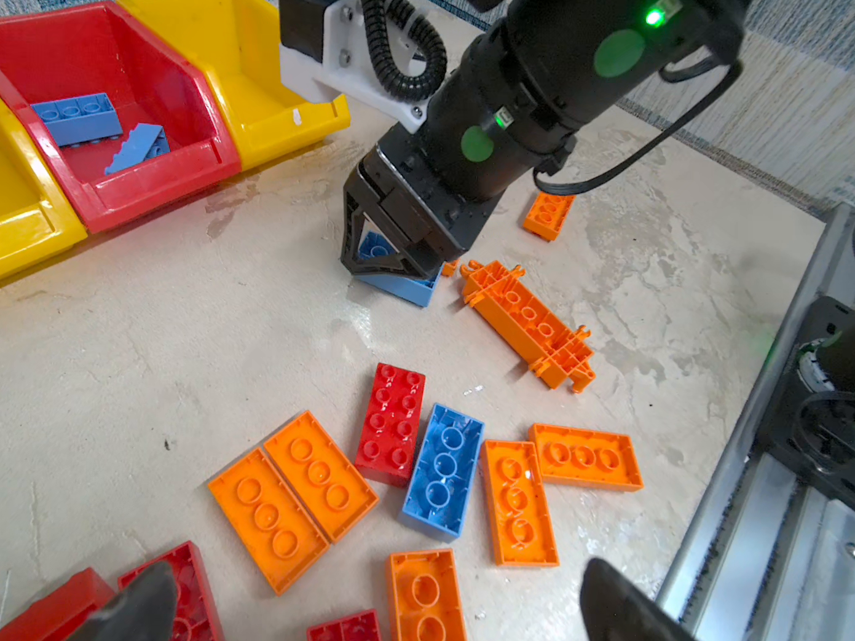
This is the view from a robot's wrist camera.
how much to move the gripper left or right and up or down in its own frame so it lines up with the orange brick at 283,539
left by 46 mm, then down by 93 mm
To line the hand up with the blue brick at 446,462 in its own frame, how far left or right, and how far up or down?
right by 42 mm, then down by 77 mm
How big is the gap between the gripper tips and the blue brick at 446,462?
149 mm
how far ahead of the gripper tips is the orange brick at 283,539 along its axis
86 mm
